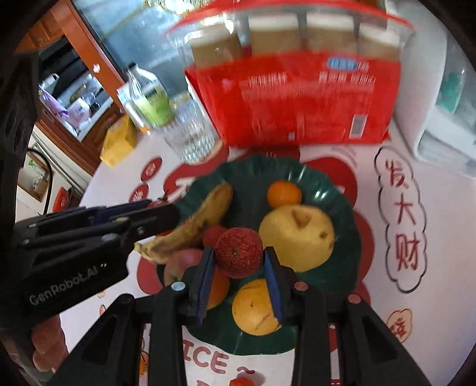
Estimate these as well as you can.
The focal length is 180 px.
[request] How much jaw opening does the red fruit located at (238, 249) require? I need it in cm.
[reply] About 2.9 centimeters across.
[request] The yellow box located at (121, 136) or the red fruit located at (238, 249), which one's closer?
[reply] It's the red fruit.
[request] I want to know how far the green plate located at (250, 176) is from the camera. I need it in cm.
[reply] Roughly 23.8 centimeters.
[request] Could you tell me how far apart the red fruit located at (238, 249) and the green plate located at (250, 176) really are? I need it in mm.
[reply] Best guess: 147 millimeters.
